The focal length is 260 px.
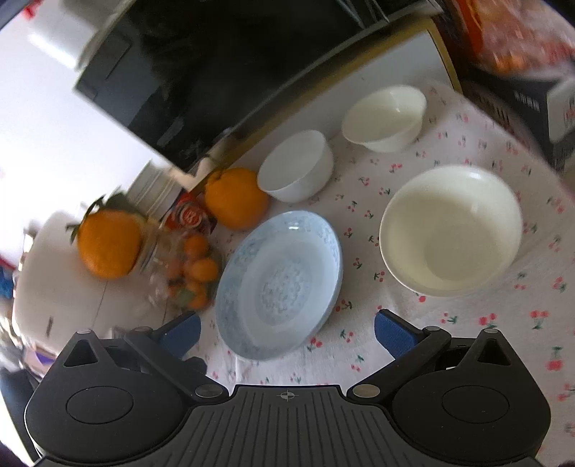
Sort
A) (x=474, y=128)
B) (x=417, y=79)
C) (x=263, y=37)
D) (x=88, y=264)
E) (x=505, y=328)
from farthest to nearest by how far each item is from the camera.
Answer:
(x=417, y=79) → (x=88, y=264) → (x=263, y=37) → (x=474, y=128) → (x=505, y=328)

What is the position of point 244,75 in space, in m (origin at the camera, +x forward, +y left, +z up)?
(0.279, 0.054, 0.212)

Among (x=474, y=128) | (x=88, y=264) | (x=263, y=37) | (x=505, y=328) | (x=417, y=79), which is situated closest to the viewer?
(x=505, y=328)

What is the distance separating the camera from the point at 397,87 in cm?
27.2

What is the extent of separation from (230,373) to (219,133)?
0.305 metres

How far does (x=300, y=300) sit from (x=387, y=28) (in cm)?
41.5

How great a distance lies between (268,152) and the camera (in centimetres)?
40.8

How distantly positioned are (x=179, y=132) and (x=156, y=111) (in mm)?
46

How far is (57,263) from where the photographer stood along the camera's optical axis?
0.288 m

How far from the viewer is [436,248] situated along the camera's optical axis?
204 millimetres

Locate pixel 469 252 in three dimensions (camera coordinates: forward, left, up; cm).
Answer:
(18.1, -14.7, -0.4)

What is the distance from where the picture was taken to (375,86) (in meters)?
0.334

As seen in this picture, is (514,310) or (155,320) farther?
(155,320)

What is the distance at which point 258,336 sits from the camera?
27.4cm

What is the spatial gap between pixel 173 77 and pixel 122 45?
0.289ft

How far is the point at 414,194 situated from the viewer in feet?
0.665

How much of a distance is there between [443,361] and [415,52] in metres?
0.419

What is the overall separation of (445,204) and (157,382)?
232 mm

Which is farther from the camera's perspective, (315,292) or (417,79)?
(417,79)

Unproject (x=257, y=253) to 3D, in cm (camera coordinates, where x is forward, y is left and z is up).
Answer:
(34.0, 3.9, -0.7)

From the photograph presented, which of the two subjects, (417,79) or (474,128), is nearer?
(474,128)

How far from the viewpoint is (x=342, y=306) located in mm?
239

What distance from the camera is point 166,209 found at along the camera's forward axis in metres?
0.384
